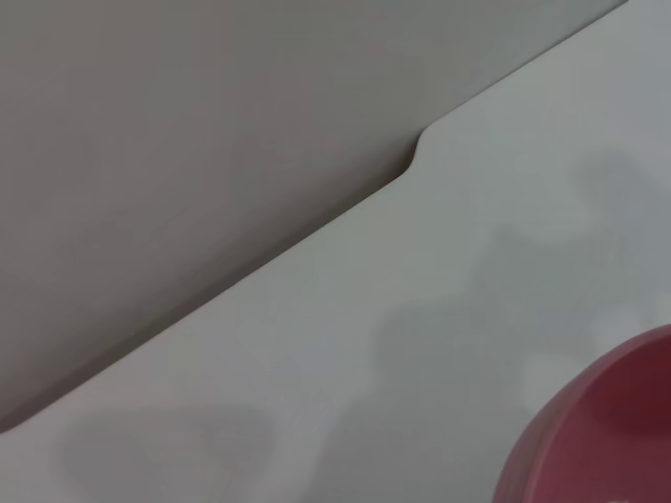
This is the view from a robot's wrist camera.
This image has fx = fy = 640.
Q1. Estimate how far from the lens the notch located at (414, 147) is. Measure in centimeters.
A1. Roughly 51.6 cm from the viewpoint.

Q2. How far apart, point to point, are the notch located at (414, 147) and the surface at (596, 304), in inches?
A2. The distance is about 7.4 in.

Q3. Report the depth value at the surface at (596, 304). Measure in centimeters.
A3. About 41.1 cm.

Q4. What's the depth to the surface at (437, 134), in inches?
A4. The camera is 19.7 in from the surface at (437, 134).

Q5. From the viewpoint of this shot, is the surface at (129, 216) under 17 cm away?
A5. Nope

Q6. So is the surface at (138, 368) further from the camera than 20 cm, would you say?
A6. Yep

